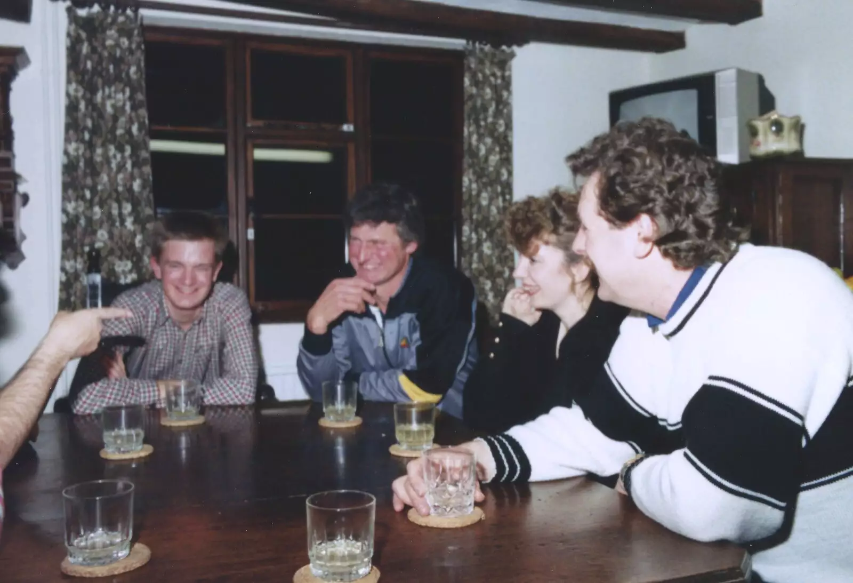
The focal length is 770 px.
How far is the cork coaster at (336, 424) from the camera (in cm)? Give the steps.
Opposite edges: (318, 423), (362, 421)
Actual span ~ 11.0 cm
Span in pixels = sqrt((362 - 318)**2 + (423 - 421)**2) = 44 px
Distance = focal length * actual span / span in pixels = 770 * 11.0 / 44 = 192.5 cm
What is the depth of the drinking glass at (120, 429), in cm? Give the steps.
Opposite edges: (123, 405), (123, 453)
Actual span ~ 10.2 cm
Span in pixels = 453 - 405 = 48 px
Distance = focal length * actual span / span in pixels = 770 * 10.2 / 48 = 163.6 cm
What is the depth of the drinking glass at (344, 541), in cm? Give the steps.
Opposite edges: (340, 490), (340, 581)
Actual span ~ 11.8 cm
Span in pixels = 581 - 490 = 91 px
Distance = focal length * actual span / span in pixels = 770 * 11.8 / 91 = 99.8 cm
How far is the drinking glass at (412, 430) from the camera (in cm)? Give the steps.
Opposite edges: (416, 402), (416, 451)
Actual span ~ 10.5 cm
Span in pixels = 451 - 402 = 49 px
Distance = focal length * actual span / span in pixels = 770 * 10.5 / 49 = 165.0 cm
